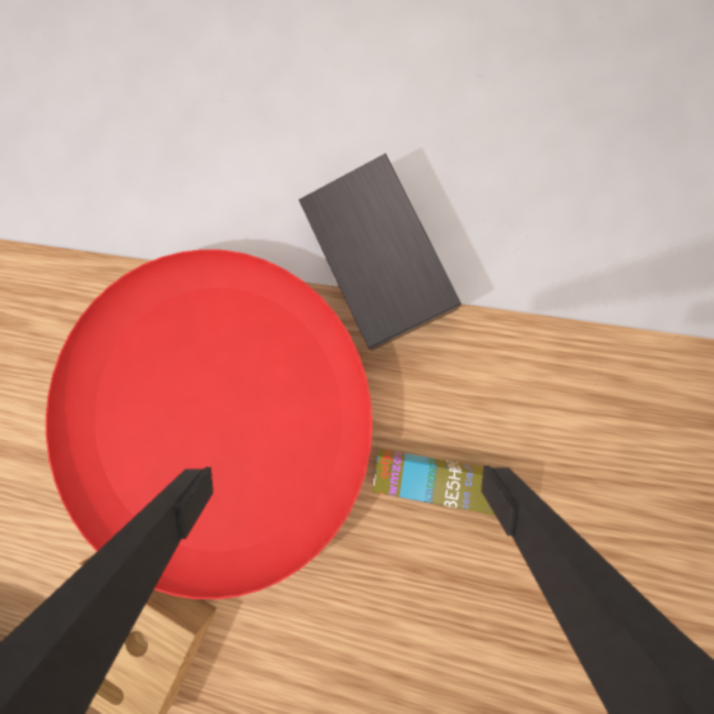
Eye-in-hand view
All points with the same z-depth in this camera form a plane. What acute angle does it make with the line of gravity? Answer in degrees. 82
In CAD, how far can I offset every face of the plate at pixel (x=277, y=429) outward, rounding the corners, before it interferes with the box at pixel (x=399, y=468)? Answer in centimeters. 0.5
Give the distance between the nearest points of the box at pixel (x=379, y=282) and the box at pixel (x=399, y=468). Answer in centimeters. 5.7
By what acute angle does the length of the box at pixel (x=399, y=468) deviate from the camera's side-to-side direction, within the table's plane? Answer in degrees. 8
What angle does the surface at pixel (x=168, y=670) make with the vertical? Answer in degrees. 89
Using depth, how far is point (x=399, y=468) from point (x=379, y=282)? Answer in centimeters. 10.1
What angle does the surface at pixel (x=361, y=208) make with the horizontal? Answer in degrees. 0
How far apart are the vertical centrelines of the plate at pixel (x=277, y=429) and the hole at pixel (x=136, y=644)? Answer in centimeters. 12.8
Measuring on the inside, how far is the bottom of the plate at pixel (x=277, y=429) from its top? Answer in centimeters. 1.5
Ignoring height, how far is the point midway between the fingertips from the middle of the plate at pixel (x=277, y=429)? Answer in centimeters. 10.2
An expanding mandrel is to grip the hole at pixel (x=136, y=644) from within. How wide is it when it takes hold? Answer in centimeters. 1.4
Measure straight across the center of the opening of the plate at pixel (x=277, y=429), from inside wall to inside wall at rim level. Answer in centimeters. 19.7
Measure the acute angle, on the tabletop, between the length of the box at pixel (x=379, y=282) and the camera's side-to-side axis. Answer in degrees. 65
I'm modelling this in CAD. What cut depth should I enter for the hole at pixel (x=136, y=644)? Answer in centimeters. 0.7
